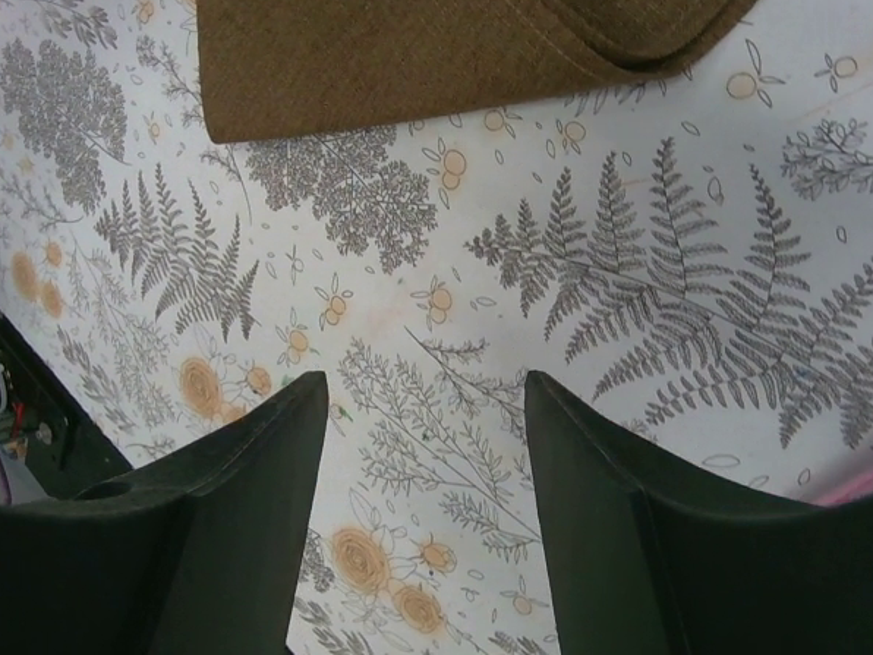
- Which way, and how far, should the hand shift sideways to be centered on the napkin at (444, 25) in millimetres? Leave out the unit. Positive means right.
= 7
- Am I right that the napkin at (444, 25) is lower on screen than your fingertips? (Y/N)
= N.
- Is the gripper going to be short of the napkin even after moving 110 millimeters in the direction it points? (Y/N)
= Y.
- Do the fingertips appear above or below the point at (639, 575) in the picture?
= Above.
